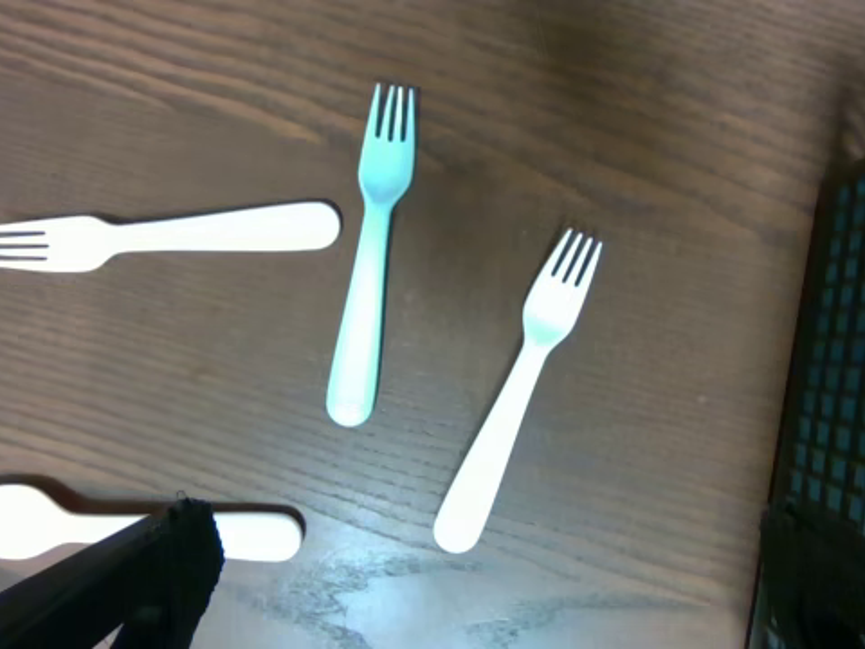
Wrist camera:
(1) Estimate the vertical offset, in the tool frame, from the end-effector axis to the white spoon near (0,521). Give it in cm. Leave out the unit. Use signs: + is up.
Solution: -12.6
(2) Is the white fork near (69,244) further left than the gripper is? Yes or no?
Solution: yes
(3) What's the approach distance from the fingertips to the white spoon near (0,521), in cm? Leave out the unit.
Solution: 12.8
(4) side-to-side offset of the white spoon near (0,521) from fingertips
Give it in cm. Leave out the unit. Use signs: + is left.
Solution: 22.2
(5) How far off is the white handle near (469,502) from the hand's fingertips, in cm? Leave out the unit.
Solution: 19.1
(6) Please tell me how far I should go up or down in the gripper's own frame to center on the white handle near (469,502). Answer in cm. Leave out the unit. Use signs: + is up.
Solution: -12.7
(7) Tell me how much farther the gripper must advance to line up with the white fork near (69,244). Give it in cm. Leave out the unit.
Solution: 19.2
